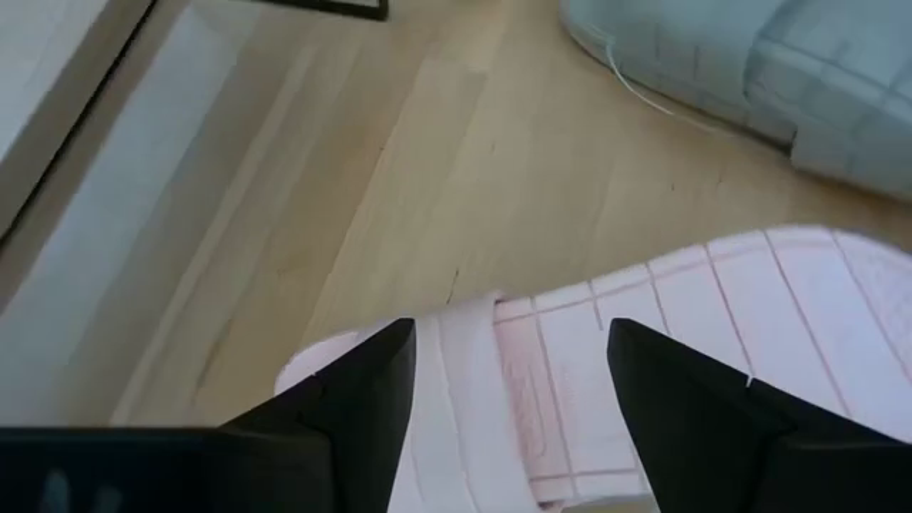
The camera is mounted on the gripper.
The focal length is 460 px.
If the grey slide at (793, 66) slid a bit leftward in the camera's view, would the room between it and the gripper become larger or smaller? smaller
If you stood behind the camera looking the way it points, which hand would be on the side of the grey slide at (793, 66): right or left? right
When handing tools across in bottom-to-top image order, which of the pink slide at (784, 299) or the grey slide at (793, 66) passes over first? the pink slide
